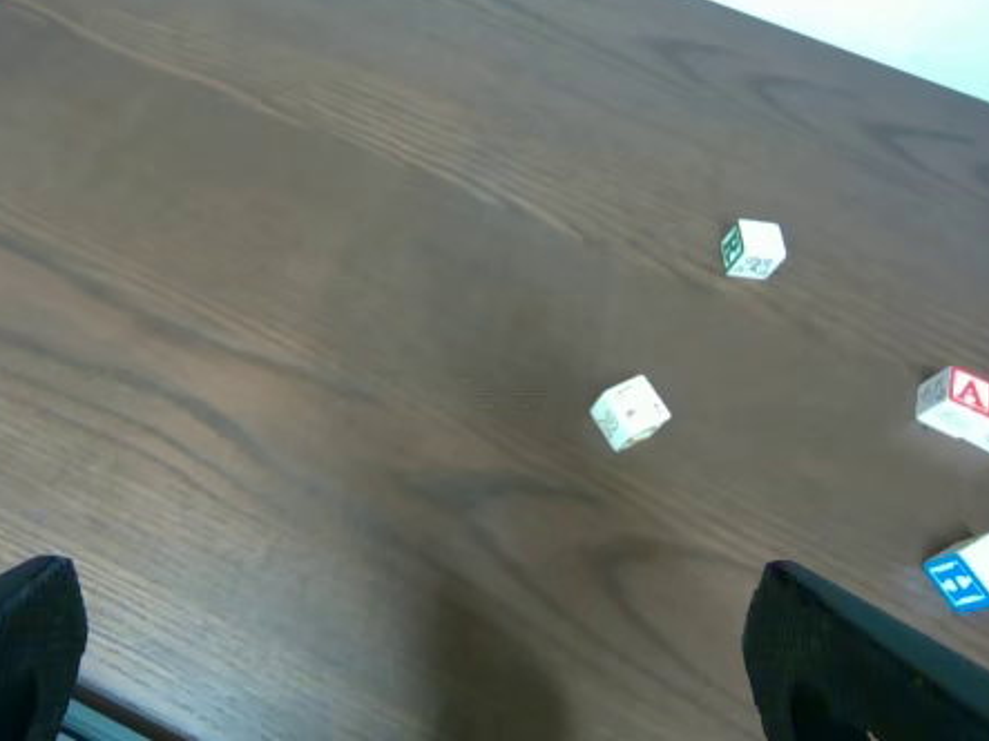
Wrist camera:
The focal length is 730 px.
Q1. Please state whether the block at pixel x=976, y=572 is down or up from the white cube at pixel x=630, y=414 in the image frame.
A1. down

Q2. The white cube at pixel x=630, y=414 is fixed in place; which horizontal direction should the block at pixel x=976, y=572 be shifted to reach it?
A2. left

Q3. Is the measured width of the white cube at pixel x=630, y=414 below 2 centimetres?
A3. No

